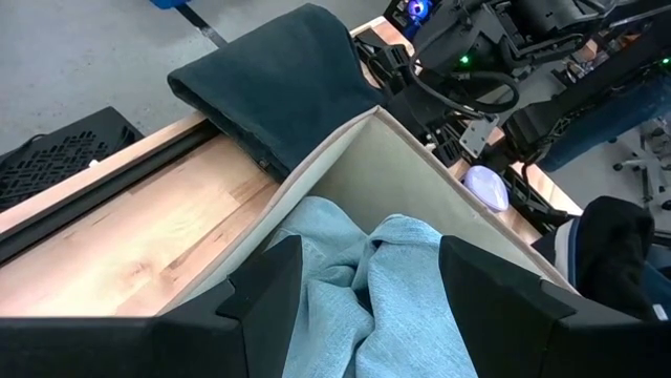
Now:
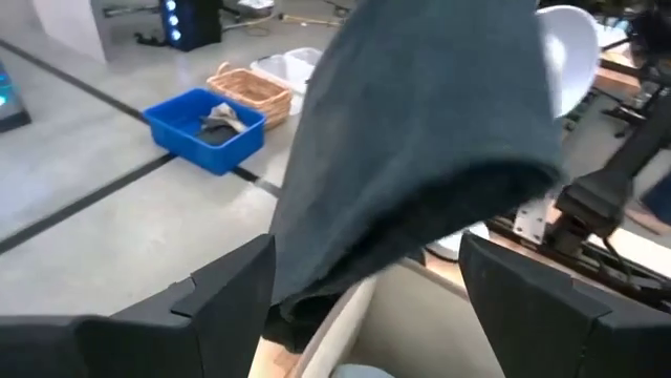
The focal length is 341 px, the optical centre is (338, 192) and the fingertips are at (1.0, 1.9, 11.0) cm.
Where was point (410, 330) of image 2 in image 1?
[370, 181]
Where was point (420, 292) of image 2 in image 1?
[392, 152]
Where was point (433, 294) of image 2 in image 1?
[403, 155]
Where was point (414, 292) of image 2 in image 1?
[386, 151]
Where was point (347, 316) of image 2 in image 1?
[324, 160]
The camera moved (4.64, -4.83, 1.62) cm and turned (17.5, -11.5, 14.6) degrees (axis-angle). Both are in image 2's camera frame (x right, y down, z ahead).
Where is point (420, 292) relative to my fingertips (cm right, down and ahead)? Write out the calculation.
Match in image 1: (392, 152)
Lens distortion: small
Corrected for the turn = (392, 152) rotated by (-17.5, 11.5, -14.6) degrees = (467, 235)
Disparity in y = 235 - 292 = -57 px
Pixels from centre = 235 - 192 = 43 px
Depth = (focal length * move down - pixels from centre * move ahead) / disparity = (341 * (-4.83) - 43 * 1.62) / (-57) = (-1647.03 - 69.66) / (-57) = -1716.69 / (-57) = 30.1 cm
Right of the camera = (x - centre x) * depth / focal length = (420 - 338) * 30.1 / 341 = 7.2 cm
Down from the camera = (y - centre y) * depth / focal length = (292 - 192) * 30.1 / 341 = 8.8 cm
Offset = (right, down, depth) - fingertips = (7.2, 8.8, 30.1) - (1.0, 1.9, 11.0) = (6.2, 6.9, 19.1) cm
Between the fingers? no
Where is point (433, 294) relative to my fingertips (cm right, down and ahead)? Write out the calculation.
Match in image 1: (403, 155)
Lens distortion: small
Corrected for the turn = (403, 155) rotated by (-17.5, 11.5, -14.6) degrees = (479, 235)
Disparity in y = 235 - 294 = -59 px
Pixels from centre = 235 - 192 = 43 px
Depth = (focal length * move down - pixels from centre * move ahead) / disparity = (341 * (-4.83) - 43 * 1.62) / (-59) = (-1647.03 - 69.66) / (-59) = -1716.69 / (-59) = 29.1 cm
Right of the camera = (x - centre x) * depth / focal length = (433 - 338) * 29.1 / 341 = 8.1 cm
Down from the camera = (y - centre y) * depth / focal length = (294 - 192) * 29.1 / 341 = 8.7 cm
Offset = (right, down, depth) - fingertips = (8.1, 8.7, 29.1) - (1.0, 1.9, 11.0) = (7.1, 6.8, 18.1) cm
Between the fingers? no
